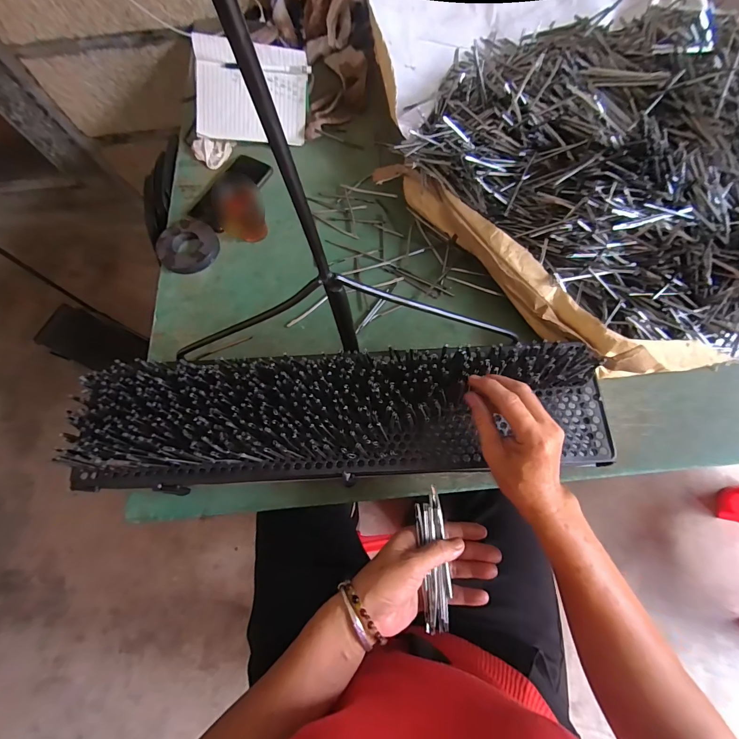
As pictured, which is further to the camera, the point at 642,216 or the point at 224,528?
the point at 224,528

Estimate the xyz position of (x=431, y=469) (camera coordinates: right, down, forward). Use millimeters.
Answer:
(69, 109, 387)

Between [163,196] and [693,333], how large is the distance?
875 mm

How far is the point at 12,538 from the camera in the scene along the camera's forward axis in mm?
1120

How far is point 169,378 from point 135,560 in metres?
0.942

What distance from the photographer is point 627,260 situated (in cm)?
46.9

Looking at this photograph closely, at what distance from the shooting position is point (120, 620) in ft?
3.329

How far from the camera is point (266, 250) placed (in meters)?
0.604

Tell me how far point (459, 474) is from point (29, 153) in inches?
70.55

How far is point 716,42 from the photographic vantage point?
1.611 feet

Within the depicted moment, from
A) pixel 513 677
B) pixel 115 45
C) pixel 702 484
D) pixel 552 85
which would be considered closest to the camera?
pixel 513 677

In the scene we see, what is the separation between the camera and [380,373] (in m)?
0.383

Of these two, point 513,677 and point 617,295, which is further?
point 617,295

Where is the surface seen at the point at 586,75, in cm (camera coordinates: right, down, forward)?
(32.0, -43.3, 50.2)

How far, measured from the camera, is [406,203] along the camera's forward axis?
23.94 inches

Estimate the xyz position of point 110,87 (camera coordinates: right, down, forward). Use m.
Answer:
(-0.706, -0.771, 0.977)

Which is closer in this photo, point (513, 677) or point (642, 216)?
point (513, 677)

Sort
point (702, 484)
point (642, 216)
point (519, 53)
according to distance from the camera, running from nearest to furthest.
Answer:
point (642, 216) < point (519, 53) < point (702, 484)

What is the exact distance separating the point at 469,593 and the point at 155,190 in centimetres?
78.1

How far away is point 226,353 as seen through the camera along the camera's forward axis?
21.35 inches

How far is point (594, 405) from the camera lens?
403 mm

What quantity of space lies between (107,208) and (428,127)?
1.255 m

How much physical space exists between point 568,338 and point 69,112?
143.0 cm
